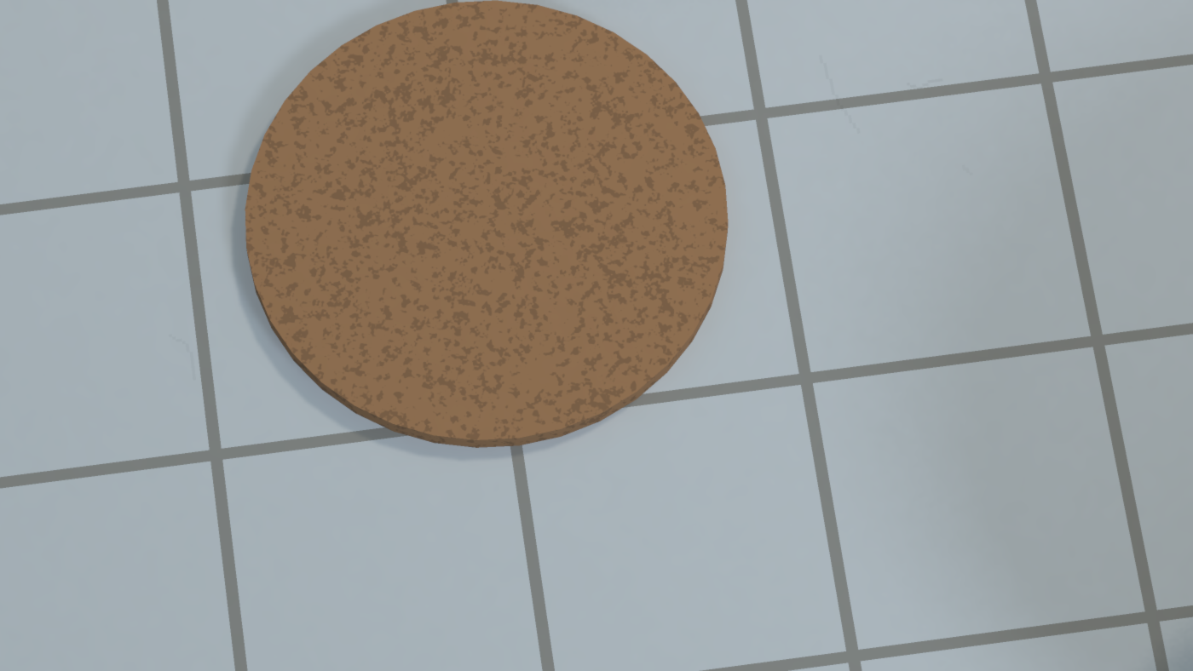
The estimated depth of the coaster at [486, 224] from the camera is 95 centimetres.
In the real scene, point [360, 398] and the coaster at [486, 224] are separated by 4 centimetres, point to point.
Point [624, 390] and point [1173, 103] sit about 13 centimetres from each other.
From the lens, point [360, 398] is about 93 centimetres away.
Point [624, 390] appears at a camera distance of 93 centimetres.
Measured from the camera, point [536, 501] is 93 centimetres away.
